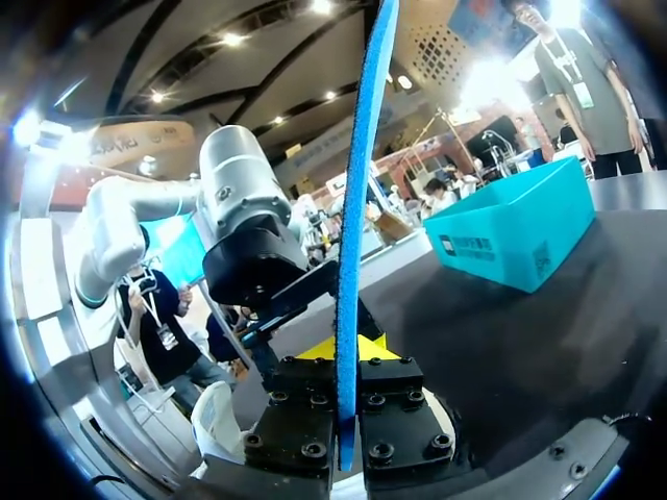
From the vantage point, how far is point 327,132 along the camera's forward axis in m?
6.036

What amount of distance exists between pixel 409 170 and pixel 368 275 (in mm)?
5827

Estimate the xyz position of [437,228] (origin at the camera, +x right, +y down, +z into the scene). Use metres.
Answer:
(0.218, -0.068, 0.508)

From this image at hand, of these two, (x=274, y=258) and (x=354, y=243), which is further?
(x=274, y=258)

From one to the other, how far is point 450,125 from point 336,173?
12.356 feet

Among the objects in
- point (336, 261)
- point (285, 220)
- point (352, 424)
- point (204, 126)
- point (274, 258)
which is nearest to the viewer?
point (352, 424)

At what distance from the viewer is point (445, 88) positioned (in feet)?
14.489

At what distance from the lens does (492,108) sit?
3898 millimetres

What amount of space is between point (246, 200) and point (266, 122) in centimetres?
660.0

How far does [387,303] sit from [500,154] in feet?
21.912

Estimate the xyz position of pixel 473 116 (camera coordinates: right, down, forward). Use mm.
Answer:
(3499, -3928, 4479)

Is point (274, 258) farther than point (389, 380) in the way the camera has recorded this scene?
Yes

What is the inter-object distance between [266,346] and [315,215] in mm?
1523

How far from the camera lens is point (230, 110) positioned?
421.2 centimetres

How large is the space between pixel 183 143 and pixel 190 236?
4179 mm

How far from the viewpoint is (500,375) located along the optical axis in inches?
6.51

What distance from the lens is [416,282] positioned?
585 mm

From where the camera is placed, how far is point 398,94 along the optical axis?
16.841ft

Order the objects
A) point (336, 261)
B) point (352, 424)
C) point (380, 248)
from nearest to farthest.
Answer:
point (352, 424)
point (336, 261)
point (380, 248)

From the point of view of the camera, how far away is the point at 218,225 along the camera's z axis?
7.74 inches

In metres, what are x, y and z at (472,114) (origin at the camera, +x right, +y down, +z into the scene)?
(3.477, -3.995, 4.471)

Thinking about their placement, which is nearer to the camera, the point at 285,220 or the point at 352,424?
the point at 352,424

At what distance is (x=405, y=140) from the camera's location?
5841 millimetres
